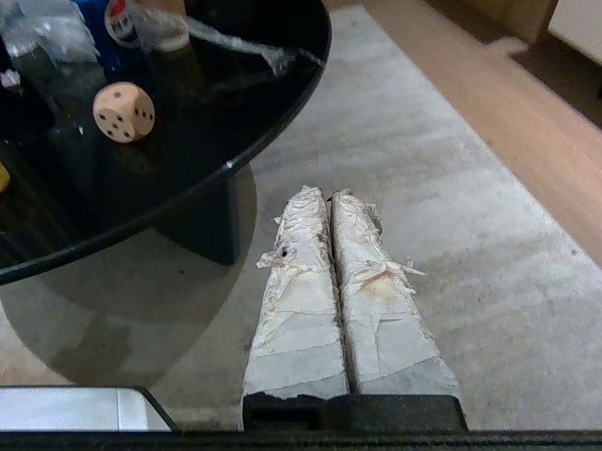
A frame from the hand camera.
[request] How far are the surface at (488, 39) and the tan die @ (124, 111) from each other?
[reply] 138.4 centimeters
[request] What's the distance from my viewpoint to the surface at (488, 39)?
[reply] 140.5 centimeters
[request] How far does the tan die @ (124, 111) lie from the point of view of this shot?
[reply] 43.5 centimeters
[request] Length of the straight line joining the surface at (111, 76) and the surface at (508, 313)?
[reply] 78.0 centimeters
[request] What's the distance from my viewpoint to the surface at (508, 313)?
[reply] 76.0 centimeters
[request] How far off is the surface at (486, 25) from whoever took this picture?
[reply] 145.8 centimeters
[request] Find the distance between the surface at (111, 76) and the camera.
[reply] 56.6 centimeters
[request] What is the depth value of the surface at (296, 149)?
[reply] 108.7 centimeters
